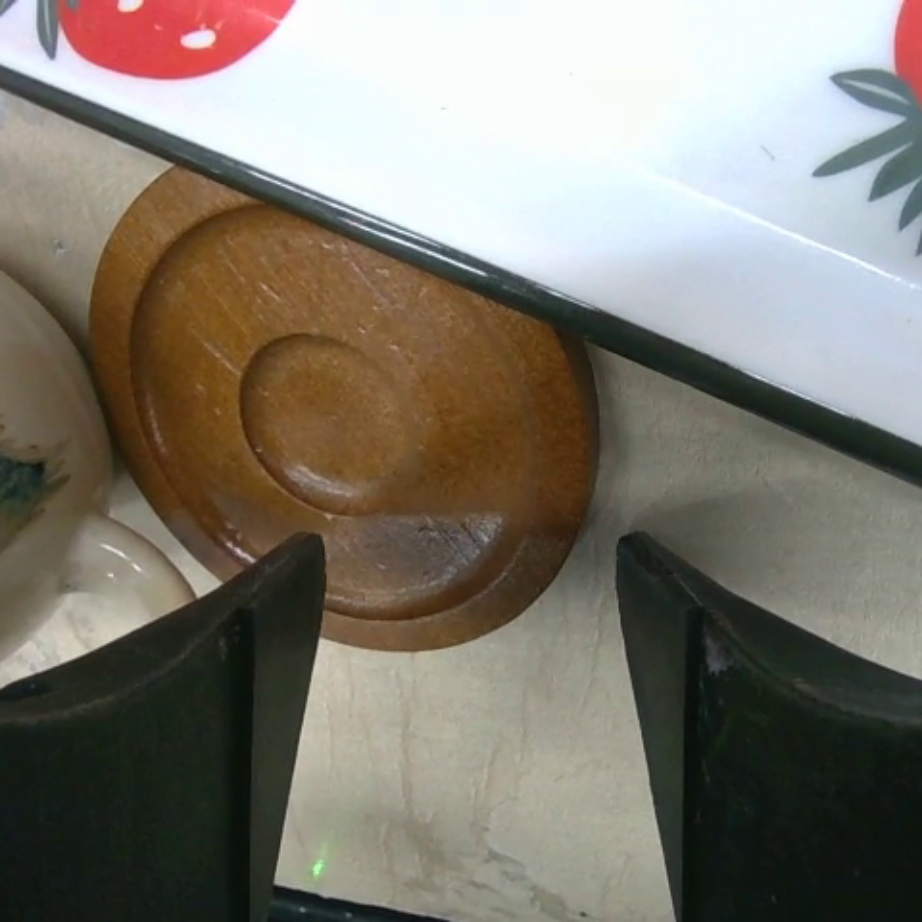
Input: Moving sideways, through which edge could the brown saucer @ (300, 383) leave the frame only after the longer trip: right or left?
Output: Right.
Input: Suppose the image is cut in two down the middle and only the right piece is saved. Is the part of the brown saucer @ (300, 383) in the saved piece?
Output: No.
